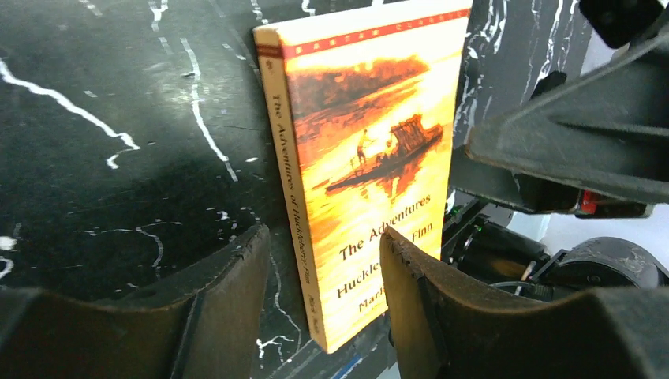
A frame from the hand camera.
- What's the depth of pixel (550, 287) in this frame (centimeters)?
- Depth: 24cm.
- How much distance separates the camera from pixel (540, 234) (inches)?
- Close to 22in.
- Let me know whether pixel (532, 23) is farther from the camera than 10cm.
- yes
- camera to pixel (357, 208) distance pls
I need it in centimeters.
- About 17cm from the camera.
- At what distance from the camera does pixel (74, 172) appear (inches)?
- About 4in from the camera.
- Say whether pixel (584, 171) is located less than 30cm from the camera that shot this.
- yes
